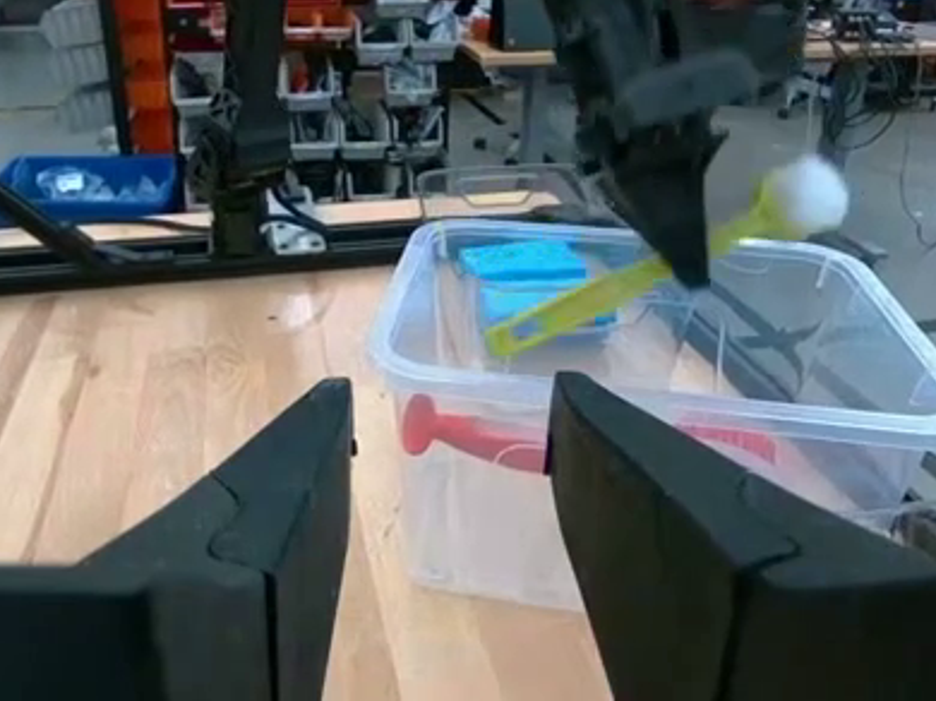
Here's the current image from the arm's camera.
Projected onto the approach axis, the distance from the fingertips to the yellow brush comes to 298 mm.
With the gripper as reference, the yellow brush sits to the right.
